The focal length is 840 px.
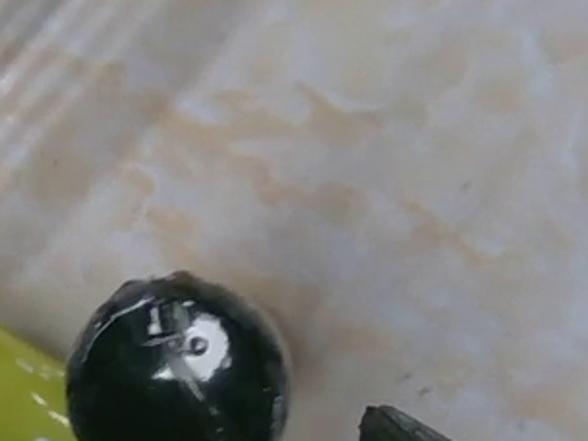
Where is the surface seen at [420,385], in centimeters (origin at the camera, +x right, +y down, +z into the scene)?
(3.6, 4.9, 25.1)

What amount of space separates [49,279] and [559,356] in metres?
0.15

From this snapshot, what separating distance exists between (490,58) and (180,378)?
6.32 inches

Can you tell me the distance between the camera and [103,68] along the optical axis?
26.3cm

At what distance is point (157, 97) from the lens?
0.26m

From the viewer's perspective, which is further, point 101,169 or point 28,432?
point 101,169

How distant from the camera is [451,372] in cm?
25.1

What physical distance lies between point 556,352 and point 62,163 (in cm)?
15.7

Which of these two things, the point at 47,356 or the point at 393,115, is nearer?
the point at 47,356

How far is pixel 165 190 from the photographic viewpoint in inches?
10.13

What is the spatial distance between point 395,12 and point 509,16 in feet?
0.11

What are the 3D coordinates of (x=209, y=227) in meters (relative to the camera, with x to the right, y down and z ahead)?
(-0.026, 0.002, 0.256)

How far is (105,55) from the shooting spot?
0.26 m

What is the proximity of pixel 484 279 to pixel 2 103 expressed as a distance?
15.7cm

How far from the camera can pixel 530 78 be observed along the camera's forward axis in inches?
10.38

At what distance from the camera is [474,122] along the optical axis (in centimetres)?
26.2

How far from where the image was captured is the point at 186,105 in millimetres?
261

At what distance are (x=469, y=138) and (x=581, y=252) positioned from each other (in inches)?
1.79

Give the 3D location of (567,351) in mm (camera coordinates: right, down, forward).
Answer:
(76, 38, 253)

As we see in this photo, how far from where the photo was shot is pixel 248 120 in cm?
26.1

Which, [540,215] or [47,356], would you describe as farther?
[540,215]
